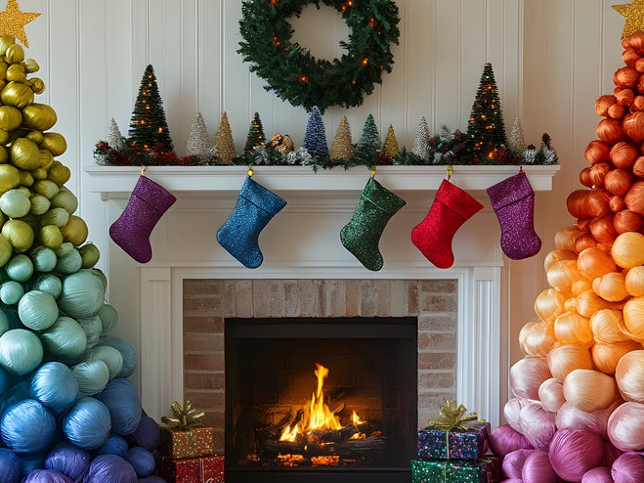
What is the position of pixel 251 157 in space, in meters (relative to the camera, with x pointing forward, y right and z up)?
(2.83, -0.23, 0.28)

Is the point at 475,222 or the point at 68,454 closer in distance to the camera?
the point at 68,454

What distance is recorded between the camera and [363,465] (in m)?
3.09

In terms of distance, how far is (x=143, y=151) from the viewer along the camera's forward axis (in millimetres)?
2859

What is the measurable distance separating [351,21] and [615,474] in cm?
170

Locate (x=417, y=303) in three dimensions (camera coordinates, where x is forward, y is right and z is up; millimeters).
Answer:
(3051, 343, -222)

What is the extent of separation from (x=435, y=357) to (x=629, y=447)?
0.77 m

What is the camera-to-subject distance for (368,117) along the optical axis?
113 inches

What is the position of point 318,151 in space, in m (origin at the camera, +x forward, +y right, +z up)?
(2.85, -0.01, 0.30)

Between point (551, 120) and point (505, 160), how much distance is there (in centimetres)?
37

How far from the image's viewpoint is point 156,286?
3014 mm

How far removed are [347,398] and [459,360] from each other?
0.46m

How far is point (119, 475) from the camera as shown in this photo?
2522mm

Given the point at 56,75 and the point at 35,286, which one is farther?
the point at 56,75

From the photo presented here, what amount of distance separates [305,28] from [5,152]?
1.09 m

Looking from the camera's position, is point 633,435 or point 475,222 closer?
point 633,435

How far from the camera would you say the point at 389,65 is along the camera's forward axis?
2972mm

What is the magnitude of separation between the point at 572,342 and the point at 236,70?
4.77 feet

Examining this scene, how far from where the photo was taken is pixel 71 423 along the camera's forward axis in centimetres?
251

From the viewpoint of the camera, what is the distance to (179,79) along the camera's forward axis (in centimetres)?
300

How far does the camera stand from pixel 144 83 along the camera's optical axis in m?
2.91
